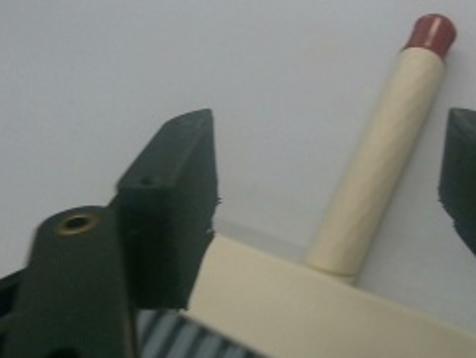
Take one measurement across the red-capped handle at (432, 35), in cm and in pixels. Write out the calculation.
Actual size ≈ 2.1 cm
Edge pixels: (413, 27), (451, 44)
Size in the image = √((451 - 413)² + (44 - 27)²) = 42 px
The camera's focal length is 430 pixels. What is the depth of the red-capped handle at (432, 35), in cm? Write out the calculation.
Depth = focal length · actual size / size in the image = 430 · 2.1 / 42 = 21.5 cm
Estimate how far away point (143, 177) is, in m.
0.075
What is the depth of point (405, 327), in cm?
14.6
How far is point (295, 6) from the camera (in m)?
0.281
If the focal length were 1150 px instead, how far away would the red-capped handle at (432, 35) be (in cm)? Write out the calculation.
Depth = focal length · actual size / size in the image = 1150 · 2.1 / 42 = 57.5 cm
